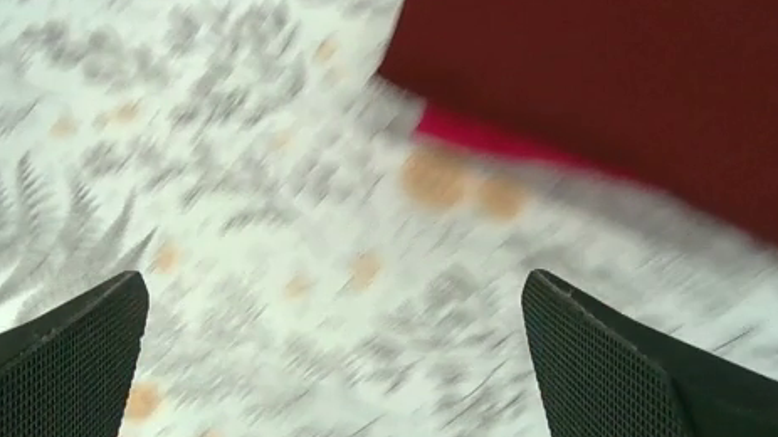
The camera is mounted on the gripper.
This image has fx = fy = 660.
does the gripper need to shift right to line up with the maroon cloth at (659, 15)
Yes.
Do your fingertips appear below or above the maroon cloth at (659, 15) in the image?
In the image, the fingertips are below the maroon cloth at (659, 15).
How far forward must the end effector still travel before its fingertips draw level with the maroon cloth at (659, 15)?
About 23.3 cm, forward only.
